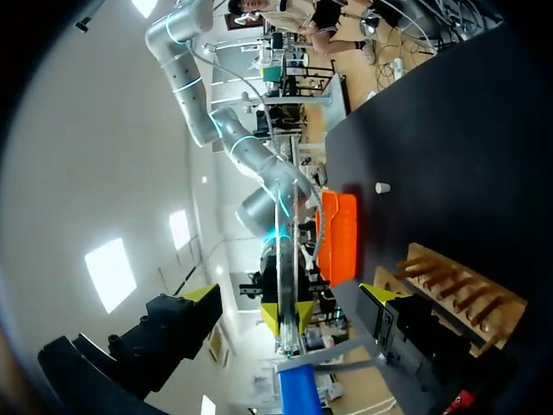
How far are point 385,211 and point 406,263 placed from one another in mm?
169

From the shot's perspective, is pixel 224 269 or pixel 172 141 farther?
pixel 224 269

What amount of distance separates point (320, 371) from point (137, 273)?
2.255m

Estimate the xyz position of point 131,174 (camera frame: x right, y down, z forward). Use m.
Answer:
(-1.772, -0.426, 1.781)

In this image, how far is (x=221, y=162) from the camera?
16.981ft

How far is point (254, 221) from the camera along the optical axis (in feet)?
1.400

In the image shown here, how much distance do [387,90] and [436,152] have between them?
173 mm

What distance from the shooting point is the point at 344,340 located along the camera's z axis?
7.377 feet

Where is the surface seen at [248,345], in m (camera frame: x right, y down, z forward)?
(-0.931, 4.132, 4.553)

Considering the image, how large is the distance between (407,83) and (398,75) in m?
1.207

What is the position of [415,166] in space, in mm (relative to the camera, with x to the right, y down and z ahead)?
(233, -73, 249)

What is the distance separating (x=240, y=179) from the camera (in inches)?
205.95

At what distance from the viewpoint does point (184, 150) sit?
3379 mm

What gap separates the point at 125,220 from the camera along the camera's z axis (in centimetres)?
162.4

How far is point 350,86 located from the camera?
67.69 inches

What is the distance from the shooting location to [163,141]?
2559 mm

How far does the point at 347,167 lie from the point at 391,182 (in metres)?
0.225

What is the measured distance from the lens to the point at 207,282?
3.869 meters

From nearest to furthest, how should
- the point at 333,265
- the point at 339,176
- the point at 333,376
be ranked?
1. the point at 333,265
2. the point at 339,176
3. the point at 333,376

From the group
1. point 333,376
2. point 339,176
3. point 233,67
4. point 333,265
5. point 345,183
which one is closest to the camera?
point 333,265

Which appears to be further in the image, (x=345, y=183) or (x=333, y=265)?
(x=345, y=183)

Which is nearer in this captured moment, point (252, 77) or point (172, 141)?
point (172, 141)

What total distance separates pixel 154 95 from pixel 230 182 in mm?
3389
